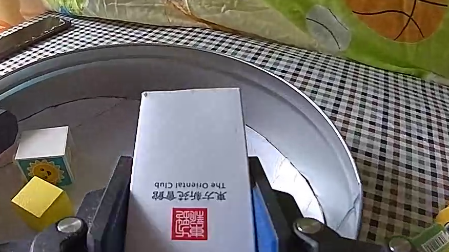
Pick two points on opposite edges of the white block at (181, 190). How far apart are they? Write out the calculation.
True span ≈ 3.9 cm
Opposite edges: (130, 192), (249, 189)
Apparent span = √((249 - 130)² + (192 - 189)²) = 119 px
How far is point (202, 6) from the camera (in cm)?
43.9
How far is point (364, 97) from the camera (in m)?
0.309
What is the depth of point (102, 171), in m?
0.228
